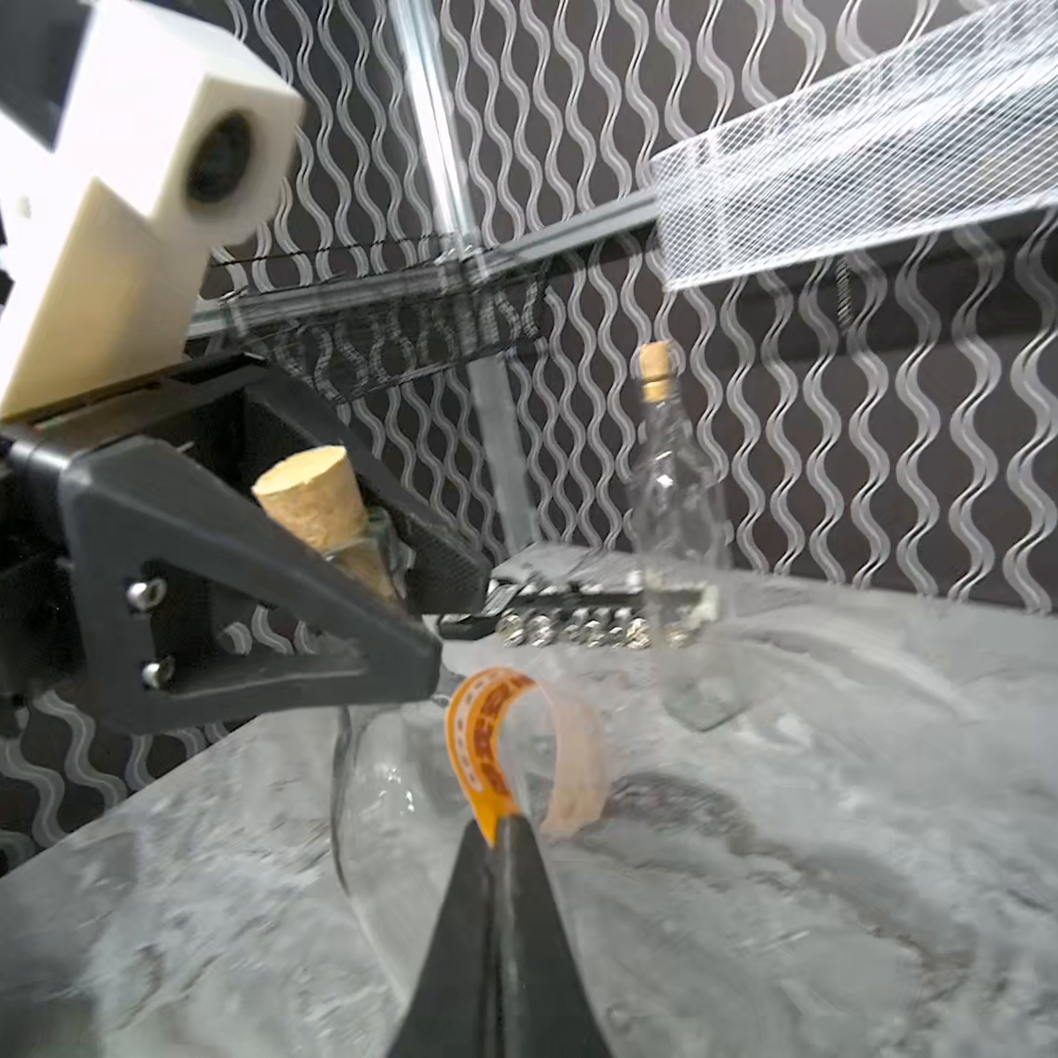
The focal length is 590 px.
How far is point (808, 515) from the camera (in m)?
0.654
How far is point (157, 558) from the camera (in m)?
0.122
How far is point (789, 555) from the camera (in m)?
0.683
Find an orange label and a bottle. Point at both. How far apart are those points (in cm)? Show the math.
Orange label: at (495, 685), depth ~ 13.4 cm
Bottle: at (677, 512), depth ~ 42.0 cm
Gap in the image plane ~ 13.2 cm
Depth gap = 42.0 - 13.4 = 28.6 cm
Straight-line distance = sqrt(gap in the image plane**2 + depth gap**2) = sqrt(13.2**2 + 28.6**2) = 31.5 cm
